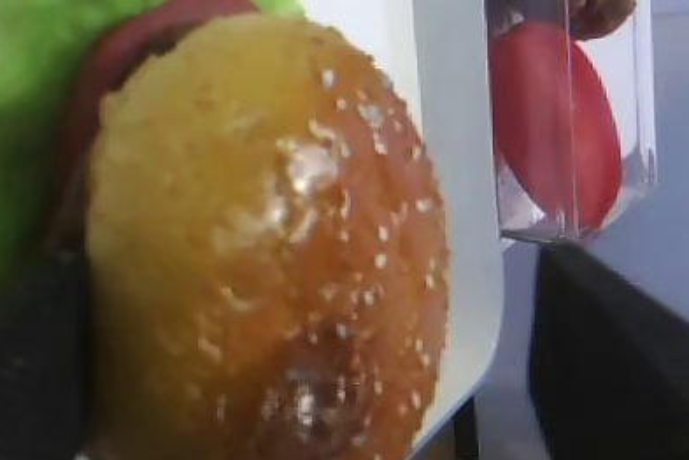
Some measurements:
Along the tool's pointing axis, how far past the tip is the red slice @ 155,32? Roughly 3.6 centimeters
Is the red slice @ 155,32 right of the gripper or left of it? Left
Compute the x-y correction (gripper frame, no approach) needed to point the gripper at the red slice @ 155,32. Left 2.5 centimeters, up 3.5 centimeters
